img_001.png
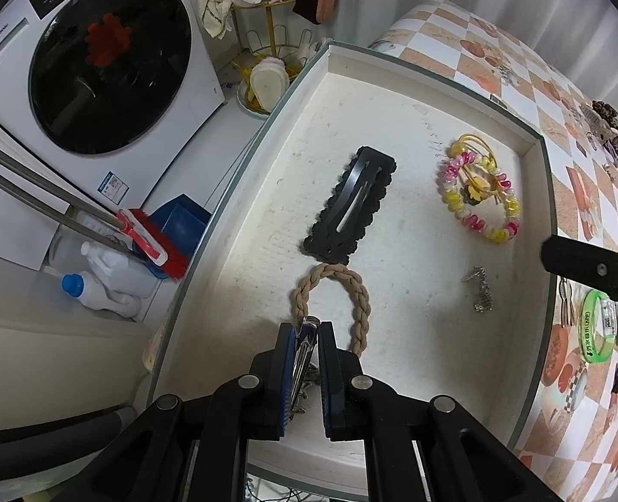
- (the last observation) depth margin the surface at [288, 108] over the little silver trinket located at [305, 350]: 3.1 cm
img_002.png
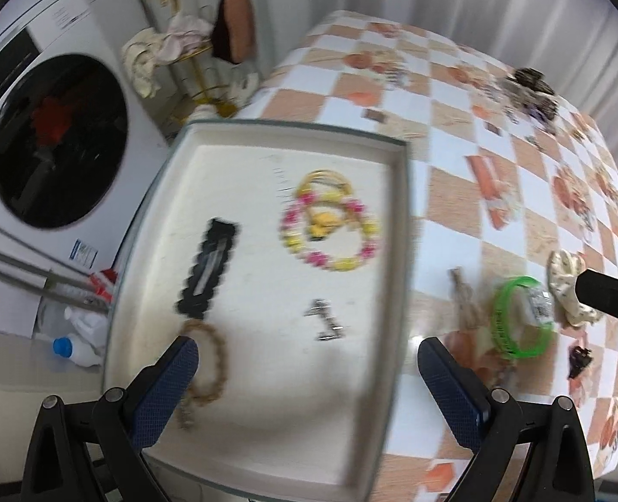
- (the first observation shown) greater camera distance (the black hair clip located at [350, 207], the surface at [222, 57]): the surface at [222, 57]
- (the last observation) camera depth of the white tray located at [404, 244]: 19.0 cm
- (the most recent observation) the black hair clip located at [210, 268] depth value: 20.0 cm
